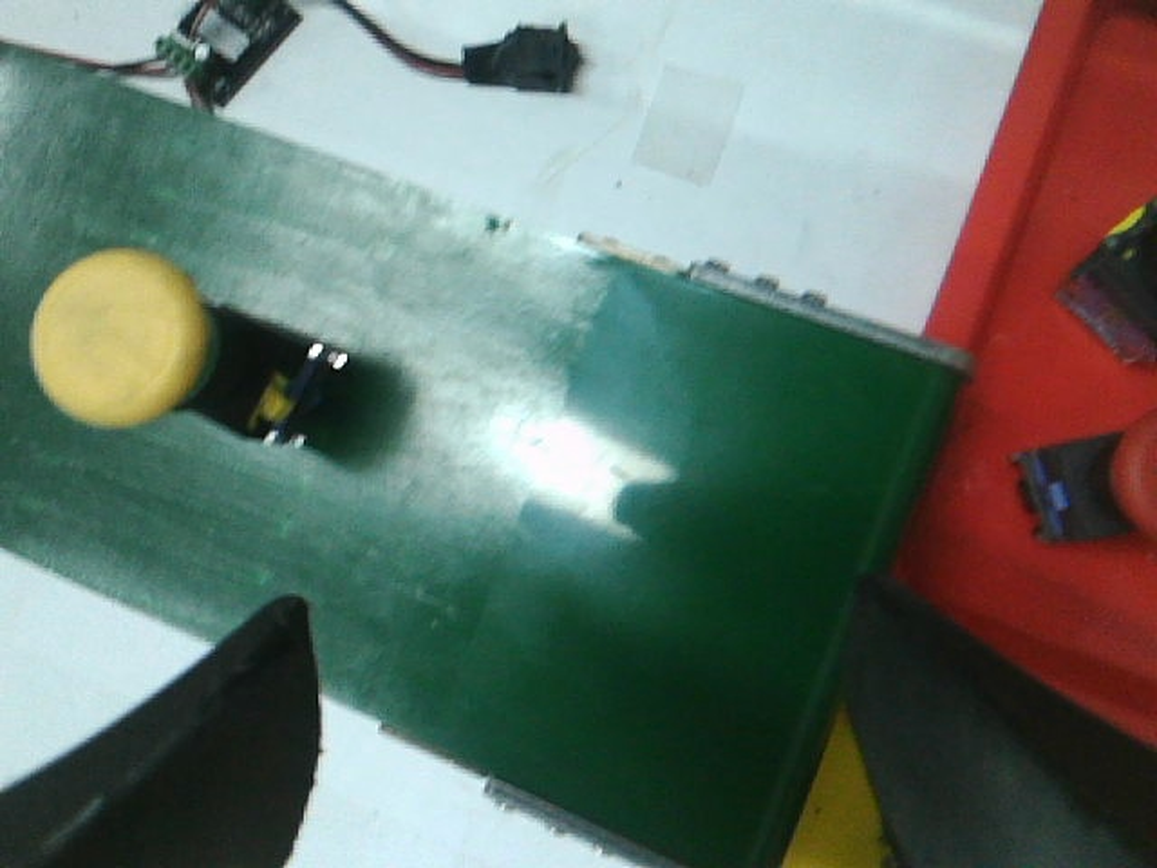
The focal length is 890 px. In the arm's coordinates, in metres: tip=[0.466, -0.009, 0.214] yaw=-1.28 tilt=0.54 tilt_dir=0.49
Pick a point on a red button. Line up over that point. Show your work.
Red button: pixel (1134, 474)
Going straight down, the gripper lands at: (646, 609)
Offset right in the image ≈ 0.120 m
Offset up in the image ≈ 0.031 m
Image right, in the arm's axes = (cos(yaw), sin(yaw)) = (cos(-1.28), sin(-1.28)) = (0.287, -0.958)
Image up, in the arm's axes = (-sin(yaw), cos(yaw)) = (0.958, 0.287)
Move = offset right × image right + offset up × image up = 0.120 × (0.287, -0.958) + 0.031 × (0.958, 0.287) = (0.064, -0.106) m
Goal = tip + move = (0.466, -0.009) + (0.064, -0.106) = (0.530, -0.115) m
Distance to move = √(0.064² + (-0.106)²) = 0.124 m
Lined up already (within 0.02 m)? 0.124 ≥ 0.02, so no
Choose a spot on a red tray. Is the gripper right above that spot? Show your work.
Red tray: pixel (1049, 308)
Going straight down, the gripper lands at: (646, 609)
Offset right in the image ≈ 0.132 m
Offset up in the image ≈ 0.093 m
Image right, in the arm's axes = (cos(yaw), sin(yaw)) = (cos(-1.28), sin(-1.28)) = (0.287, -0.958)
Image up, in the arm's axes = (-sin(yaw), cos(yaw)) = (0.958, 0.287)
Move = offset right × image right + offset up × image up = 0.132 × (0.287, -0.958) + 0.093 × (0.958, 0.287) = (0.127, -0.100) m
Goal = tip + move = (0.466, -0.009) + (0.127, -0.100) = (0.593, -0.109) m
Distance to move = √(0.127² + (-0.100)²) = 0.162 m
Lined up (within 0.02 m)? 0.162 ≥ 0.02, so no
